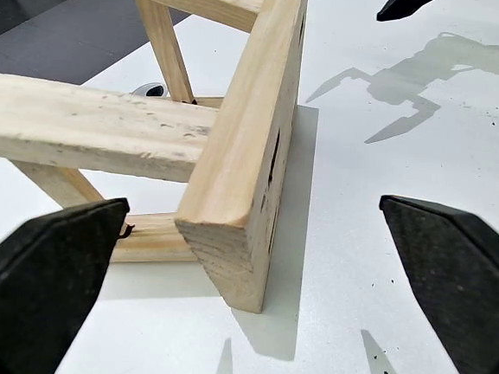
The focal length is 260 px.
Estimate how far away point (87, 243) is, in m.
0.08
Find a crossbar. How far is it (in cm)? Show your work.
Pixel: (168, 51)
Endpoints: (154, 52), (178, 44)
Size in the image = √((178 - 154)² + (52 - 44)²) = 25 px
Real size ≈ 2.3 cm
Distance from the camera = focal length · real size / size in the image = 260 · 2.3 / 25 = 23.9 cm
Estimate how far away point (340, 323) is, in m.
0.17
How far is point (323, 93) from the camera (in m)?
0.32
